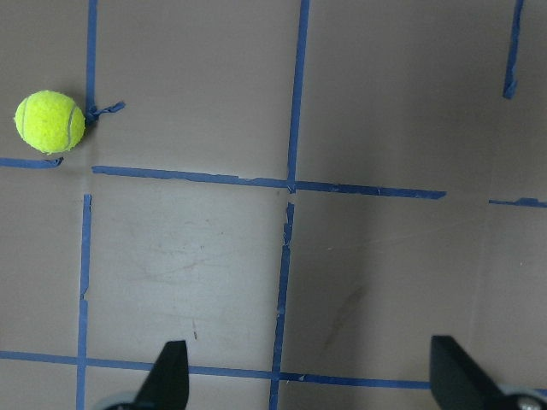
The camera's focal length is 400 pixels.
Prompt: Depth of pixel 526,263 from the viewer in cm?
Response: 48.2

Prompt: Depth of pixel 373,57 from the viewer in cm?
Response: 45.6

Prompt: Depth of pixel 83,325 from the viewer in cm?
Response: 48.7

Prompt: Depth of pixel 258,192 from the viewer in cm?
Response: 47.2

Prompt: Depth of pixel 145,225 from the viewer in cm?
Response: 47.5

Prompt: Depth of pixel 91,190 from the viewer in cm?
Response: 47.0

